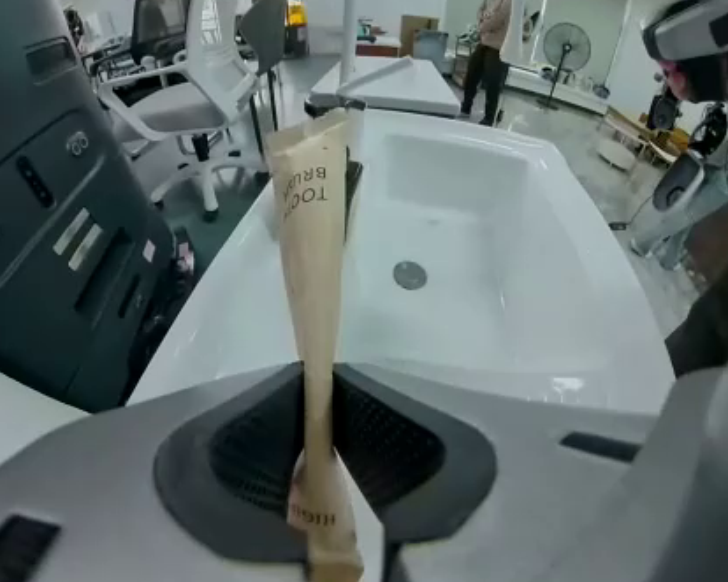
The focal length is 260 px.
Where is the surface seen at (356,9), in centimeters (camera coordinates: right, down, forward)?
(0.6, -26.2, 16.7)

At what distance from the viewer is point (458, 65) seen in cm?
366.9

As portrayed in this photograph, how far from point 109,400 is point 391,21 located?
532.6 centimetres

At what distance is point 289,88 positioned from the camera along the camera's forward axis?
2390 millimetres

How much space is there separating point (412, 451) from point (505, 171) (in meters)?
0.52

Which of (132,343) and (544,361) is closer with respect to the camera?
(544,361)

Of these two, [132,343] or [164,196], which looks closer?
[132,343]

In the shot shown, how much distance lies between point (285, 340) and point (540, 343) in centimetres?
33.9

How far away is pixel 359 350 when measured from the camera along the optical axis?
1.264ft

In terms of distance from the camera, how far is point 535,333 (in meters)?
0.36

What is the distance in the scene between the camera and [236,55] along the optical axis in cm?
69.8

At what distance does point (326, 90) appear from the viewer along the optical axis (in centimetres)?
56.9

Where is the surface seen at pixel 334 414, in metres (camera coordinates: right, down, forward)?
(-0.011, 0.053, 0.112)

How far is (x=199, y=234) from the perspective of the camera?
32.68 inches

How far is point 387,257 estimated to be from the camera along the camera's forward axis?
468 mm

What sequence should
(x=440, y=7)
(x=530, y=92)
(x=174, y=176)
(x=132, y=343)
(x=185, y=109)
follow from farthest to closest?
1. (x=530, y=92)
2. (x=440, y=7)
3. (x=174, y=176)
4. (x=185, y=109)
5. (x=132, y=343)

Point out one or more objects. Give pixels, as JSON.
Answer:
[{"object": "slim tan paper toothbrush packet", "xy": [312, 213]}, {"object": "person", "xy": [496, 11]}]

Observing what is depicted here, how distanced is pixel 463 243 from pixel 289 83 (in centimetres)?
332.2
